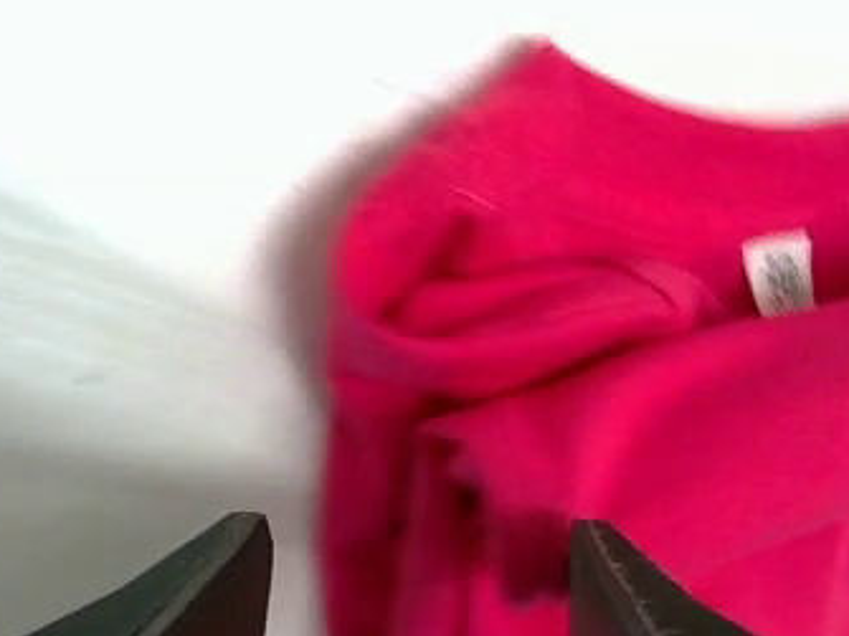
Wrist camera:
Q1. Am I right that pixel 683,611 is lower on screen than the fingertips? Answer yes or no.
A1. yes

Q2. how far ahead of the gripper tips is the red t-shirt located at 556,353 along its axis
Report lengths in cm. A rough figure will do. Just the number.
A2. 4

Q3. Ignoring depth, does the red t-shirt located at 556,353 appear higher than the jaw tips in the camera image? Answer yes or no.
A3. yes

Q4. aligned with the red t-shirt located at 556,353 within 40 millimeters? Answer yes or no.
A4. yes

